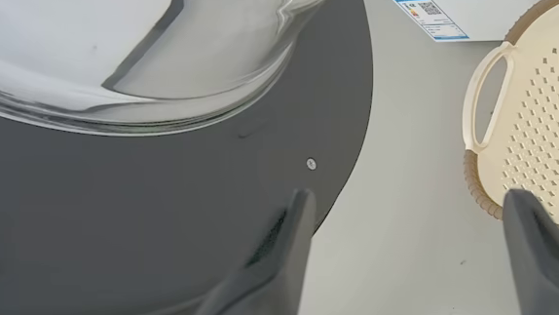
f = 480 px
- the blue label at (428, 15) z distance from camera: 64 cm
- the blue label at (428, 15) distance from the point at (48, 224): 57 cm
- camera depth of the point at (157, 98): 25 cm
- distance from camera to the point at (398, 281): 61 cm
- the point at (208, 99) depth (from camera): 27 cm
